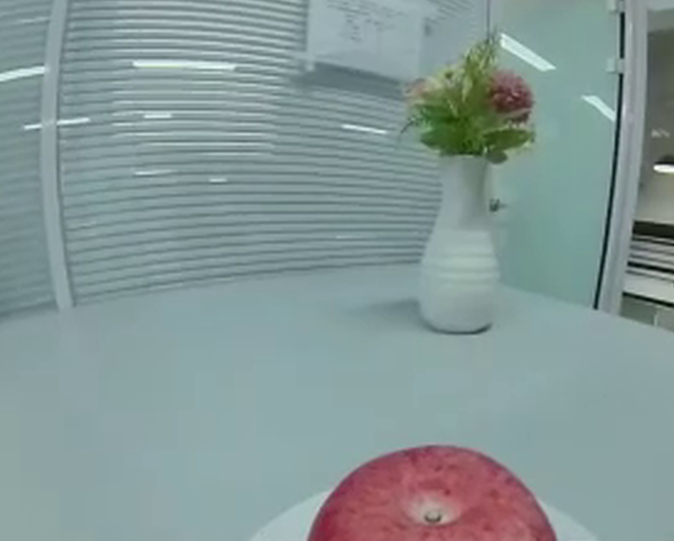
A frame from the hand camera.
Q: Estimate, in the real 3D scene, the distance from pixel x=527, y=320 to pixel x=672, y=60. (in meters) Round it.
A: About 4.80 meters.
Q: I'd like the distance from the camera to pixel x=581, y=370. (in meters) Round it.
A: About 0.29 meters.
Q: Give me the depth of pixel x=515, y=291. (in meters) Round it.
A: About 0.66 meters.
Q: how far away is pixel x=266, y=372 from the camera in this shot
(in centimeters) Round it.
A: About 34 centimeters.
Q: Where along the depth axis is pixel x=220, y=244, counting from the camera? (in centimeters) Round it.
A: About 88 centimeters.
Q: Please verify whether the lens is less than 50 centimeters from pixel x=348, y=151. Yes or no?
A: No.
